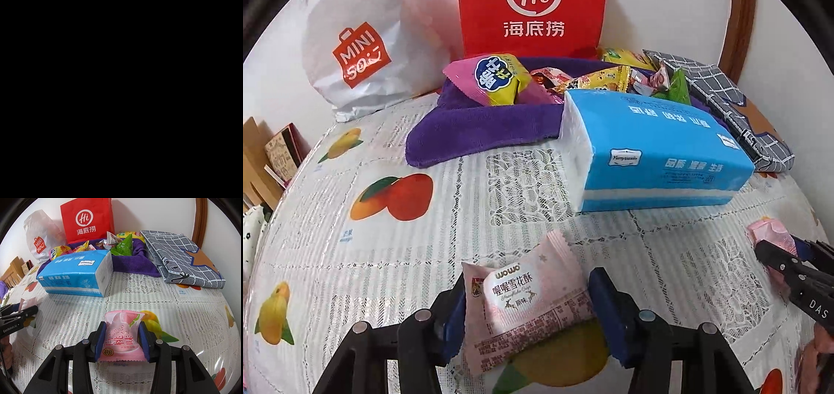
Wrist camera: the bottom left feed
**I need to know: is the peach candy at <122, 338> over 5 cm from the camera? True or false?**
true

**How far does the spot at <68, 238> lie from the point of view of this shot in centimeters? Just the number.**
32.0

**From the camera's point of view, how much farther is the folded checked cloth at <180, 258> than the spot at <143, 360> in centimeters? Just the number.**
14.6

